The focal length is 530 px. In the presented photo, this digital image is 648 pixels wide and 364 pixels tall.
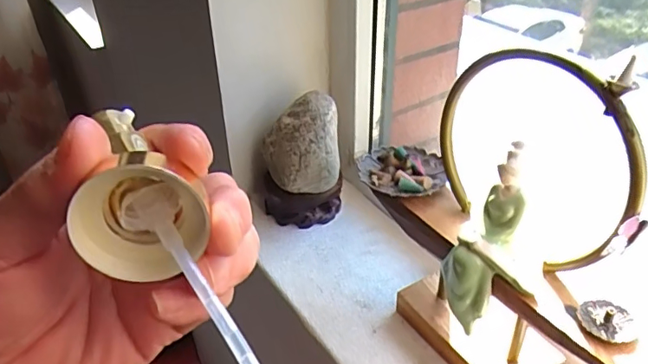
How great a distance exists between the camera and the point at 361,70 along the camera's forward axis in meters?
0.615

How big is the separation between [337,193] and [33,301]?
17.96 inches

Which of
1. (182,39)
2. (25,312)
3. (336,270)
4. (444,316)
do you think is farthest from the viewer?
(182,39)

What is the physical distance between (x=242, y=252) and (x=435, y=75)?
0.564 metres

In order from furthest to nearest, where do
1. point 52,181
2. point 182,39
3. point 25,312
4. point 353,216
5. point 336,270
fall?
point 182,39, point 353,216, point 336,270, point 25,312, point 52,181

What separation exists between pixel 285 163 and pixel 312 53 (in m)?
0.118

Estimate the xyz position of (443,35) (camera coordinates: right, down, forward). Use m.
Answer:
(0.161, -0.198, 0.715)

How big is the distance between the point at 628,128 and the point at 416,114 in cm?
41.2

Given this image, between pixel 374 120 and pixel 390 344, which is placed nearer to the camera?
pixel 390 344

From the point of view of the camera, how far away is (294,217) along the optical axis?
0.590m

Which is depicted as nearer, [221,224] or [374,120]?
[221,224]

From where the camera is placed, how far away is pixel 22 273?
16.5cm

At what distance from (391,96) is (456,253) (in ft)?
0.998

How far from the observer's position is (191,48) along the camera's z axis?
860mm

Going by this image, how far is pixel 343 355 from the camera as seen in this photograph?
461 millimetres

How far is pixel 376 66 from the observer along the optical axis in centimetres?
61.5

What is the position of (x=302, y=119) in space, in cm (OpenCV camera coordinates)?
(-2.2, -6.5, 55.1)

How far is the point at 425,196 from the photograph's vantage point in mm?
449

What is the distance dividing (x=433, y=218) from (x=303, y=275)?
0.165 m

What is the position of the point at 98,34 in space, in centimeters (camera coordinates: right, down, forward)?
(-43.3, -28.3, 101.6)

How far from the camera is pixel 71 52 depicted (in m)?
1.210

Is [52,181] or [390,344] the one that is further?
[390,344]

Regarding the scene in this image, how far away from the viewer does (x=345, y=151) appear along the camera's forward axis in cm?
64.6
